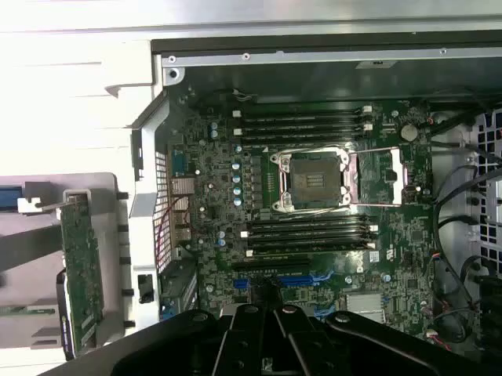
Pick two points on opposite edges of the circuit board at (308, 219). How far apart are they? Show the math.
Actual span ≈ 30.1 cm
Edge pixels: (176, 221), (431, 218)
Span in pixels = √((431 - 176)² + (221 - 218)²) = 255 px
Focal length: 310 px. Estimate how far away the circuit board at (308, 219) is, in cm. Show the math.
Distance = focal length · actual span / span in pixels = 310 · 30.1 / 255 = 36.6 cm
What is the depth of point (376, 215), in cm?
36.5
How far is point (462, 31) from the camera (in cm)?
20.9
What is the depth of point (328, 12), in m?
0.290
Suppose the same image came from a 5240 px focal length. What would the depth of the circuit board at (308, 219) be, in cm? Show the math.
Distance = focal length · actual span / span in pixels = 5240 · 30.1 / 255 = 618.5 cm
